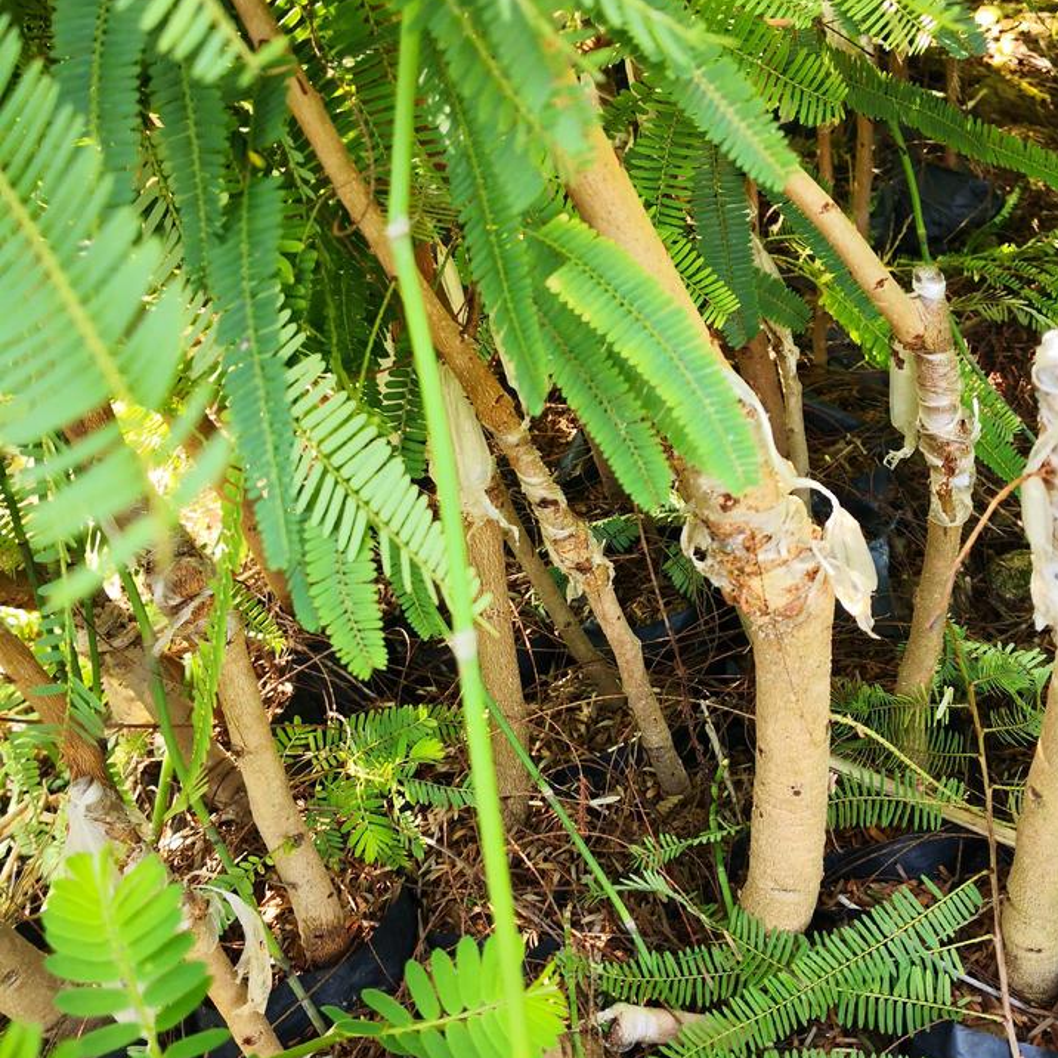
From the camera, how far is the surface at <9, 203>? Approx. 330 millimeters.
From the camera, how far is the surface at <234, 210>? Approx. 392 millimeters.
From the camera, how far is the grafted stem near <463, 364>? Approx. 519 millimeters.
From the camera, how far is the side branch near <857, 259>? Approx. 493 millimeters.
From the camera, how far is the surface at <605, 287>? Approx. 391 millimeters.
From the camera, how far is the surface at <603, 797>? Approx. 673 millimeters.
